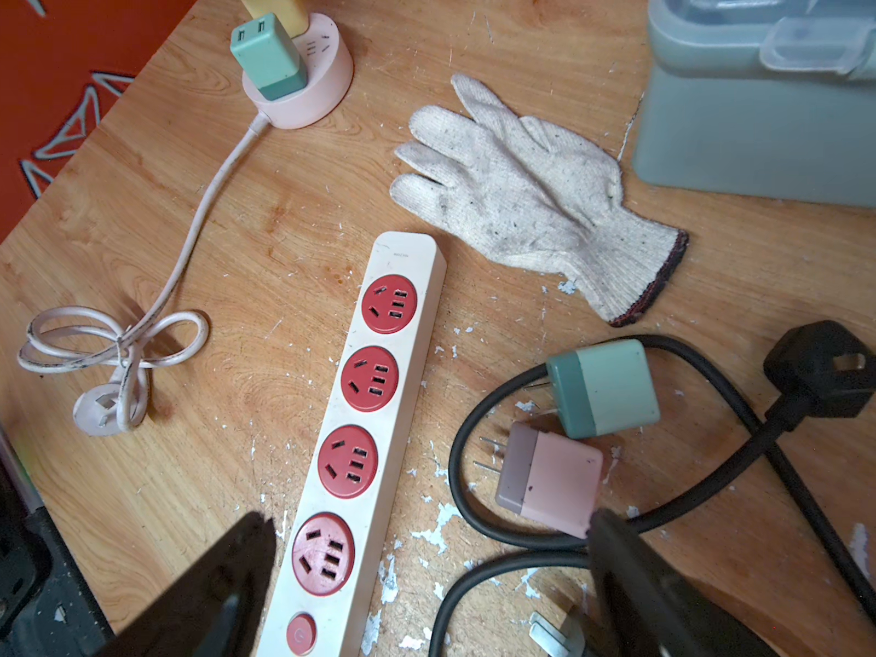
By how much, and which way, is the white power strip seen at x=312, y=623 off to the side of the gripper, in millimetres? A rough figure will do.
left by 60
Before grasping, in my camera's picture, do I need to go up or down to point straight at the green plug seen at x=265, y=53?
up
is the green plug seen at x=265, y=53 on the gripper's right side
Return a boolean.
False
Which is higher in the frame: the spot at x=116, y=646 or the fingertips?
The fingertips
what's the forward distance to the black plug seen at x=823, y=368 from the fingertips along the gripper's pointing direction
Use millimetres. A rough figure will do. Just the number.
81
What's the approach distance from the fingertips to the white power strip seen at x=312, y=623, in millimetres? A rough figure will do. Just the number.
41
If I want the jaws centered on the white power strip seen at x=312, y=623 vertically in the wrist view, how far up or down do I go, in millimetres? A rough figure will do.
down by 125
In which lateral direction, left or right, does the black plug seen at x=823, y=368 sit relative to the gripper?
right
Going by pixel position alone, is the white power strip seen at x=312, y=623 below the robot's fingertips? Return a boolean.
True
